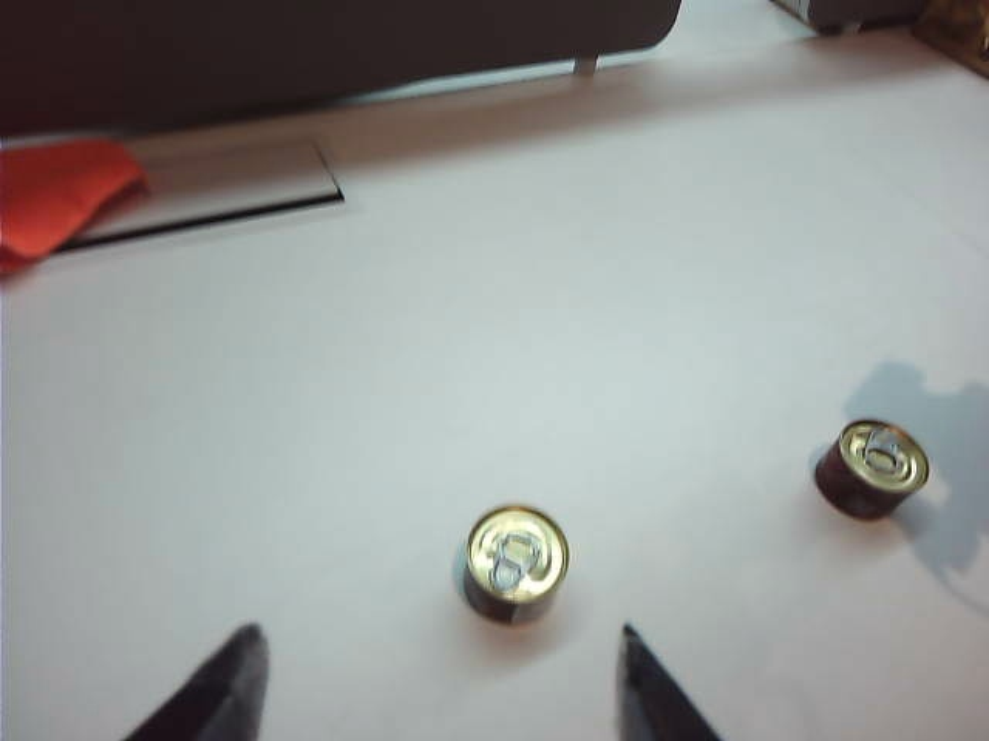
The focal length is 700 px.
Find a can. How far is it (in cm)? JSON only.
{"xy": [873, 466], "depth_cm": 42.4}
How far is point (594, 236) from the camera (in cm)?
59.3
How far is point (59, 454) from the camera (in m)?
0.410
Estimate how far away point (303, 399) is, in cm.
45.5
